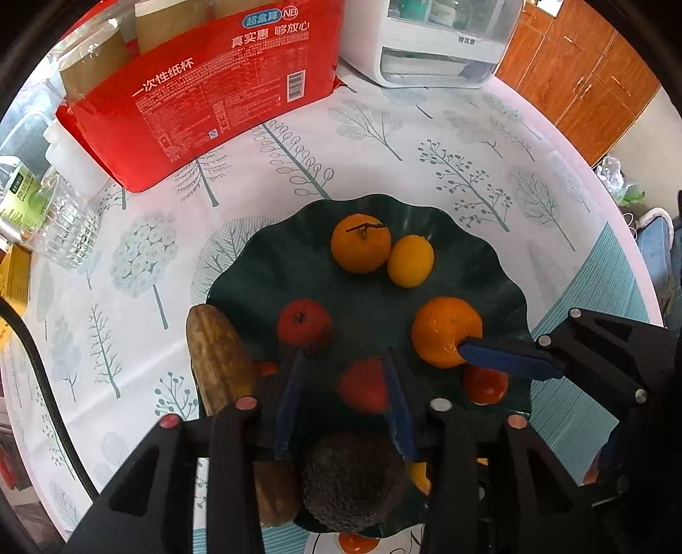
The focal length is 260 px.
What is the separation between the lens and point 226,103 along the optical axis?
0.611 feet

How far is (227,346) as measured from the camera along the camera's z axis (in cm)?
12.5

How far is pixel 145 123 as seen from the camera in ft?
0.466

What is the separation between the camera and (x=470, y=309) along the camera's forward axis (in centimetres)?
15.0

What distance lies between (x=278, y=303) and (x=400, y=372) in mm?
105

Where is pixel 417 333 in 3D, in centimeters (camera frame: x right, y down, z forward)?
(4.9, 2.8, 16.1)

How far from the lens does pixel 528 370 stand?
101 mm

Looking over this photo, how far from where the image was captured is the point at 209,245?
0.648 feet

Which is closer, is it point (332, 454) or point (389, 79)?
point (332, 454)

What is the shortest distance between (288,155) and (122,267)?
197 millimetres

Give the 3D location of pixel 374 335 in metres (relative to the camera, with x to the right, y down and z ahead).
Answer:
(0.024, 0.031, 0.175)

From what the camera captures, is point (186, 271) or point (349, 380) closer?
point (349, 380)

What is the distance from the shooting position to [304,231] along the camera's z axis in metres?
0.180

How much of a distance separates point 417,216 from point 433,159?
10.4cm

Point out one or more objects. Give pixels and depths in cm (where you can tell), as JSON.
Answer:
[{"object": "avocado", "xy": [354, 481], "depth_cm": 10.1}, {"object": "red fruit", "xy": [362, 390]}, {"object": "green plate", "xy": [273, 264], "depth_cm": 17.6}]

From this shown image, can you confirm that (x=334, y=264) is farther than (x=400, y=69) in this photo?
No

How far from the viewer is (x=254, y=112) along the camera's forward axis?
22.1 cm

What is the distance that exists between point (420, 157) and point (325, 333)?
0.666 ft
